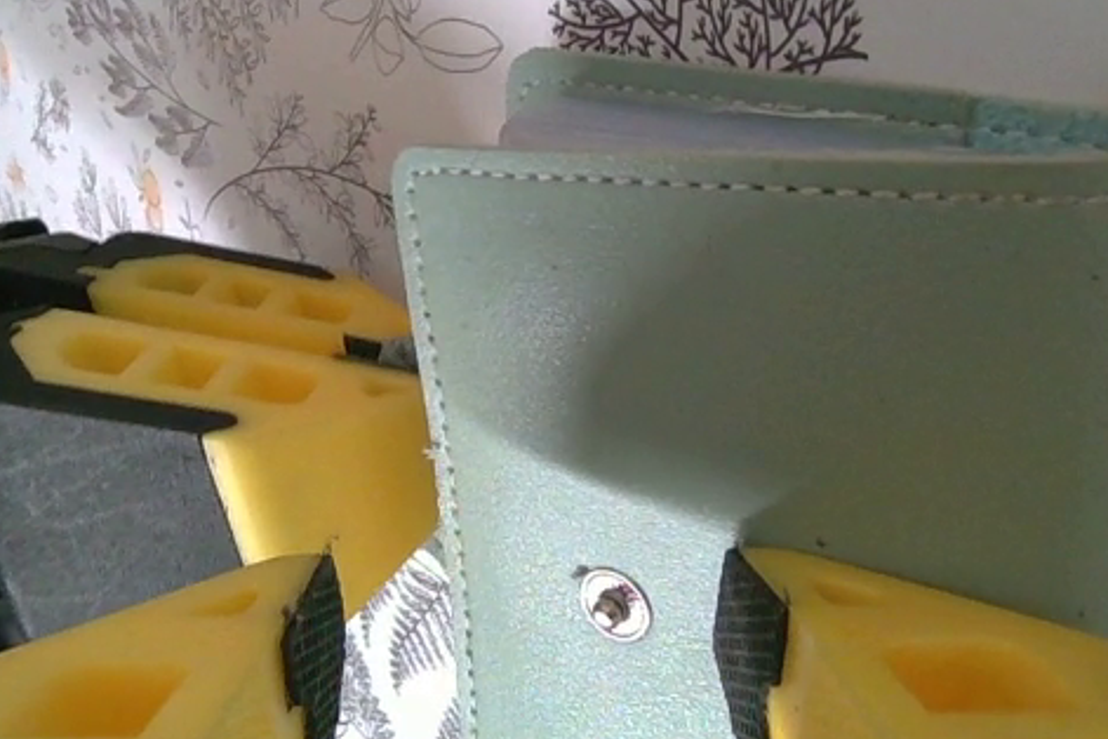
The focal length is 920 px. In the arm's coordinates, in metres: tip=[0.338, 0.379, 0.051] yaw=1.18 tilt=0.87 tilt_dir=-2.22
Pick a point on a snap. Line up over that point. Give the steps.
Snap: at (608, 606)
Spot straight below the gripper: (610, 551)
Error right in the image ≈ -0.001 m
Error up in the image ≈ -0.008 m
Image right, in the arm's axes = (cos(yaw), sin(yaw)) = (cos(1.18), sin(1.18)) = (0.381, 0.925)
Image up, in the arm's axes = (-sin(yaw), cos(yaw)) = (-0.925, 0.381)
Move = error right · image right + error up · image up = -0.001 · (0.381, 0.925) + (-0.008) · (-0.925, 0.381) = (0.007, -0.004) m
Goal = tip + move = (0.338, 0.379) + (0.007, -0.004) = (0.345, 0.375) m
Length of the move = √(0.007² + (-0.004)²) = 0.008 m
Lined up before moving (within 0.02 m)? 0.008 < 0.02, so yes
